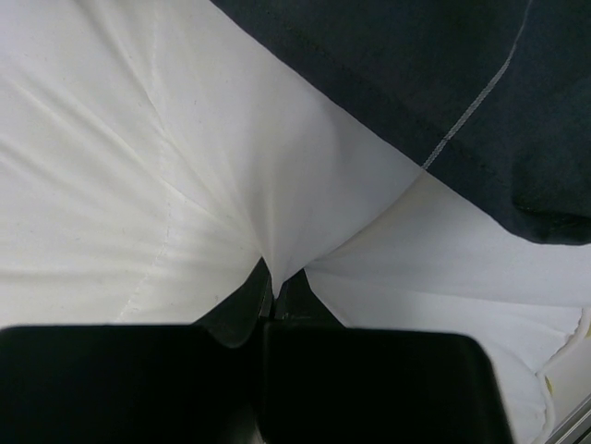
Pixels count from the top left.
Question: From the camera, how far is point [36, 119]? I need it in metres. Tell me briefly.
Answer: The estimated depth of point [36, 119] from the camera is 0.140 m.

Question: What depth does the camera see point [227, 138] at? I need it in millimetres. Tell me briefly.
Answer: From the viewpoint of this photo, point [227, 138] is 143 mm away.

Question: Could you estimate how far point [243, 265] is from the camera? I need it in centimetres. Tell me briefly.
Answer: The z-distance from the camera to point [243, 265] is 15.4 cm.

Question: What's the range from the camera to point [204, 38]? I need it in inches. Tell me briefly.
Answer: The camera is separated from point [204, 38] by 5.4 in.

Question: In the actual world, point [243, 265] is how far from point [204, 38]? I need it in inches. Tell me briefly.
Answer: The Euclidean distance from point [243, 265] to point [204, 38] measures 3.5 in.

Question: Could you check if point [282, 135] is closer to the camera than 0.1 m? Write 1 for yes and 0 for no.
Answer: 0

